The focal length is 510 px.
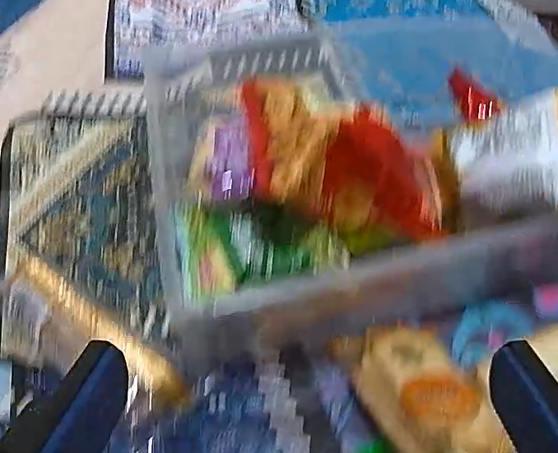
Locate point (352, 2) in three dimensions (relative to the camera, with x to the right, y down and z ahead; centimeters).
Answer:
(6.8, -21.1, 44.1)

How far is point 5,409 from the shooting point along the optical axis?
0.689 ft

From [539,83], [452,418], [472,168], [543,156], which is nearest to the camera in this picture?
[452,418]

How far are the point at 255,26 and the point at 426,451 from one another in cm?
34.0

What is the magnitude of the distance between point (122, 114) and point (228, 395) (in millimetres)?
222

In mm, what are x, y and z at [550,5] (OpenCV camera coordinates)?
(1064, -875, 1655)

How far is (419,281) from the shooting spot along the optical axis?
0.205 meters

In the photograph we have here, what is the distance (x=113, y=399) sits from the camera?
102mm

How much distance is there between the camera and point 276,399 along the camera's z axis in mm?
221

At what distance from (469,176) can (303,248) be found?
8.7cm

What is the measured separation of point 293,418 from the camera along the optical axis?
0.701 ft

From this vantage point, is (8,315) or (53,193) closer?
(8,315)

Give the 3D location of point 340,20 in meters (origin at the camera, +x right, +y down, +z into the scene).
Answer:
(0.054, -0.185, 0.426)

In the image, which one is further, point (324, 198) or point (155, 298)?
point (155, 298)

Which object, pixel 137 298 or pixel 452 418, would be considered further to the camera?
pixel 137 298

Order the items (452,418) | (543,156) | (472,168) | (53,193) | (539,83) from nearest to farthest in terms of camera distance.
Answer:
1. (452,418)
2. (543,156)
3. (472,168)
4. (53,193)
5. (539,83)

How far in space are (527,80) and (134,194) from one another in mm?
320

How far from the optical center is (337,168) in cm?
19.7

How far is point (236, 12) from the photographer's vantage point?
0.406 metres

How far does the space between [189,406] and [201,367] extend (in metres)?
0.019

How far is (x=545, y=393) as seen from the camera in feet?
0.276

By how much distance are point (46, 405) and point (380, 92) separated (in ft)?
1.033

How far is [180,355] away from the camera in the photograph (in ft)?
0.782
